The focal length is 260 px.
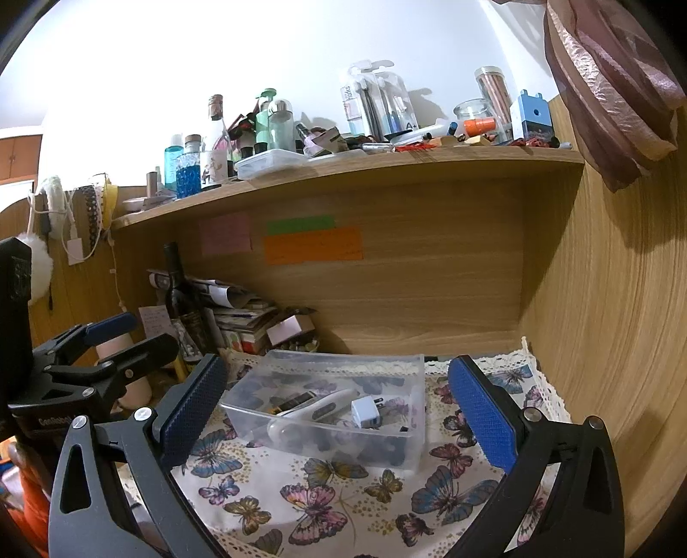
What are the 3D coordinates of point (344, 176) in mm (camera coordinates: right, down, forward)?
(8, -121, 279)

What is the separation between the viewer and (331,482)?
0.807 feet

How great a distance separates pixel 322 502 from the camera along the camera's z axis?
0.711 ft

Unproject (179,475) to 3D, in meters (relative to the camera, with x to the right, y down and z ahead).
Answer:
(-0.210, 0.255, 0.237)

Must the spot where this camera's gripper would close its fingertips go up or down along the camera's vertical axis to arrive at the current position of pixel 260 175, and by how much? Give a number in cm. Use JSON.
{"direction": "up", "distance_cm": 15.9}

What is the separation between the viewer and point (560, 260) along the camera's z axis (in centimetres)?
27.1

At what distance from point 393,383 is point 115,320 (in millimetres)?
410

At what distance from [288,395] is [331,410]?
10.1 centimetres

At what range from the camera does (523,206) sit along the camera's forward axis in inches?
15.06

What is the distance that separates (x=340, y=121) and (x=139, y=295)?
0.553 metres

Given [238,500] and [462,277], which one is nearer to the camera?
[238,500]

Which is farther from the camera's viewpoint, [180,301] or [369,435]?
[180,301]

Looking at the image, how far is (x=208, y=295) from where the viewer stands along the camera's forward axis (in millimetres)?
462

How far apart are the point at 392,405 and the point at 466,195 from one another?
0.378m

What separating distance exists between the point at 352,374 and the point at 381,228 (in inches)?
10.67

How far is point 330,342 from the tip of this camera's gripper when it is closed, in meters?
0.444

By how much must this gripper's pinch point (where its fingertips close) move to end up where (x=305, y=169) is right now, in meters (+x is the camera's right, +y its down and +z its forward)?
(-0.036, -0.160, 0.135)

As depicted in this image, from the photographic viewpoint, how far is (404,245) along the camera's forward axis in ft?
1.548

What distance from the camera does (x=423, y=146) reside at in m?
0.237

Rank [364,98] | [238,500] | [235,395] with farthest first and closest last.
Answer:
[364,98], [235,395], [238,500]

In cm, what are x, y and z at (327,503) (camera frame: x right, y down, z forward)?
(-1.1, 23.9, 21.6)

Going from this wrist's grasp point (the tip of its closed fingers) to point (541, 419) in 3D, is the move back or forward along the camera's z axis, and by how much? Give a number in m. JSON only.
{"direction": "back", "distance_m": 0.072}

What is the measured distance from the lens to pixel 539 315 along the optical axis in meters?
0.345

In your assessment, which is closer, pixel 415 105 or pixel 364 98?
pixel 364 98

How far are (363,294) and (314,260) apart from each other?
0.117 metres

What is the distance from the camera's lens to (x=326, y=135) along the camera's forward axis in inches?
9.21

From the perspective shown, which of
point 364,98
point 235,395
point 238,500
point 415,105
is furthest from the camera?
point 415,105
